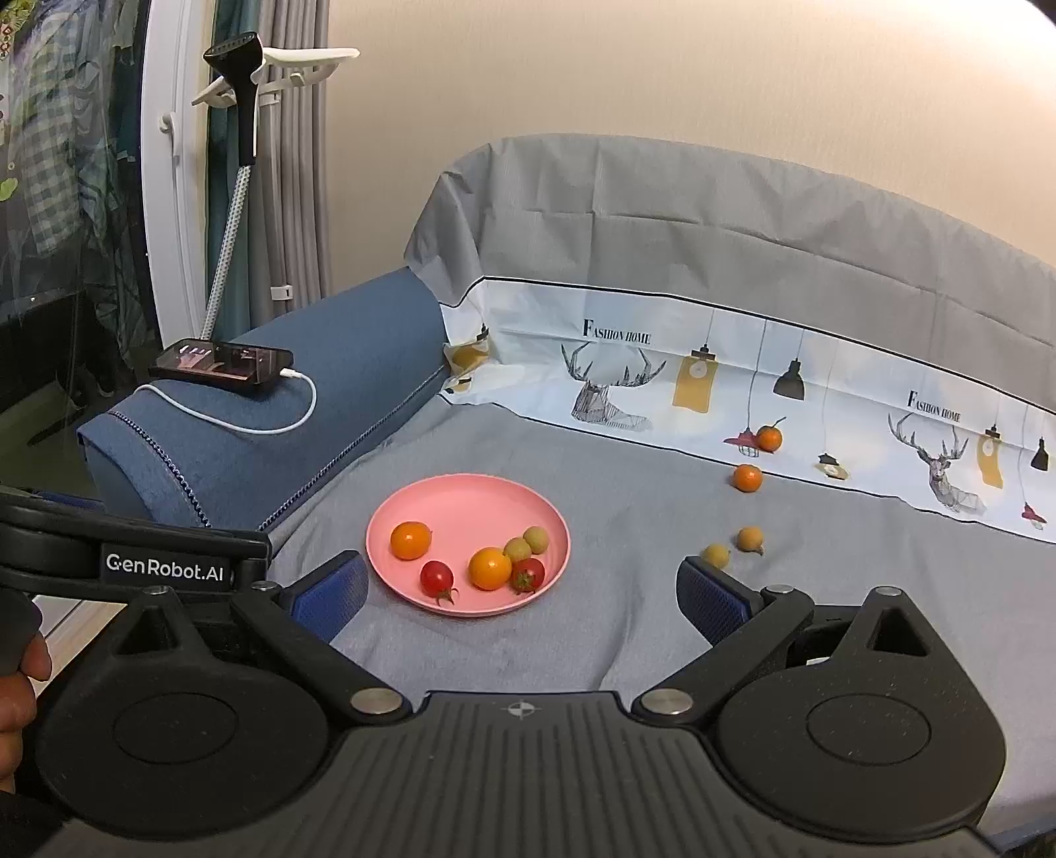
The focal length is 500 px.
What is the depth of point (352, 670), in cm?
6.4
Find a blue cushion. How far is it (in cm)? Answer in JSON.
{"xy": [368, 344], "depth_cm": 61.0}
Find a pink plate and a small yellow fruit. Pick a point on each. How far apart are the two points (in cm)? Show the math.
Pink plate: at (470, 513), depth ≈ 52.5 cm
Small yellow fruit: at (750, 537), depth ≈ 49.7 cm
Gap across the image ≈ 30.6 cm
Depth gap = 52.5 - 49.7 = 2.8 cm
Straight-line distance = sqrt(gap across the image^2 + depth gap^2) = sqrt(30.6^2 + 2.8^2) = 30.7 cm
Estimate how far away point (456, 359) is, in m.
0.815
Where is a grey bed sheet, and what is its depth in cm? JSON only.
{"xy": [639, 507], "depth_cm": 56.7}
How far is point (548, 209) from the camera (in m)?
0.763
